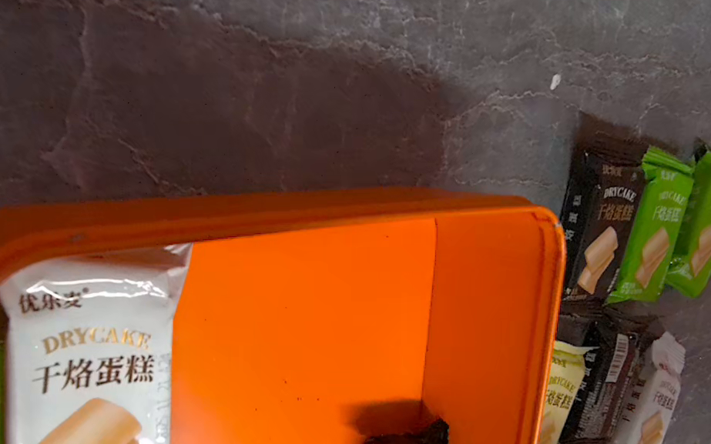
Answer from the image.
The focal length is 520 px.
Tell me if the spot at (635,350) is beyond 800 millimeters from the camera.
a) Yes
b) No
b
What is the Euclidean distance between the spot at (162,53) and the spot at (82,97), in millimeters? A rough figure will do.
27 millimeters
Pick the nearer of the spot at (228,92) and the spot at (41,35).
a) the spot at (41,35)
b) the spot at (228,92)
a
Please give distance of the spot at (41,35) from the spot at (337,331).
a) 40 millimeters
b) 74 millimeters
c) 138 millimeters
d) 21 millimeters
c
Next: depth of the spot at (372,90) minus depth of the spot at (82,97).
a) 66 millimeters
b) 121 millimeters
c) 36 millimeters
a
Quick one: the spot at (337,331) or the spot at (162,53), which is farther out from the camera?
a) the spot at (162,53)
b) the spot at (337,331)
b
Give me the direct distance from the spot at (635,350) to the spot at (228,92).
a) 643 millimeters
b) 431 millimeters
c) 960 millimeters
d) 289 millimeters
d
